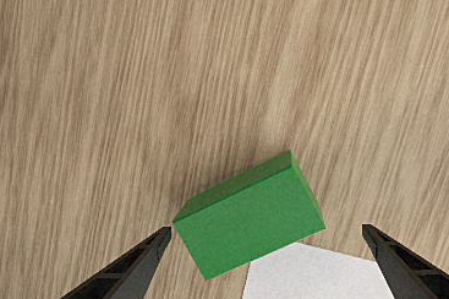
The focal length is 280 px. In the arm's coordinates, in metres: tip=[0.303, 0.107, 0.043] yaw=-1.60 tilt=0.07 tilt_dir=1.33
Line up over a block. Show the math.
Block: at (248, 216)
Spot straight below the gripper: (270, 195)
Gap right in the image ≈ -0.013 m
Gap up in the image ≈ -0.013 m
Image right, in the arm's axes = (cos(yaw), sin(yaw)) = (cos(-1.60), sin(-1.60)) = (-0.029, -1.000)
Image up, in the arm's axes = (-sin(yaw), cos(yaw)) = (1.000, -0.029)
Move = gap right × image right + gap up × image up = -0.013 × (-0.029, -1.000) + (-0.013) × (1.000, -0.029) = (-0.013, 0.013) m
Goal = tip + move = (0.303, 0.107) + (-0.013, 0.013) = (0.290, 0.120) m
Length of the move = √((-0.013)² + 0.013²) = 0.018 m
Lined up before moving (within 0.02 m)? 0.018 < 0.02, so yes
